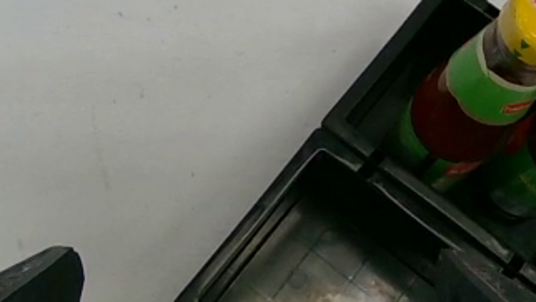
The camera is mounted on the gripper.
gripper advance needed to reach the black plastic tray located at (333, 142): 154 millimetres.
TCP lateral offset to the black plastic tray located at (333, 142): Right: 33 millimetres.
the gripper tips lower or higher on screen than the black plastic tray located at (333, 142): Lower.
